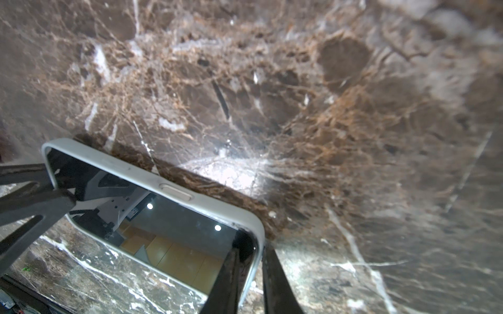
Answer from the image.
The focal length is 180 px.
lateral delta fingertips to the phone located at (173, 228)
=> left 4.7 cm
How much more forward travel do the fingers need to be level with the phone located at (173, 228)?
=> 1.7 cm
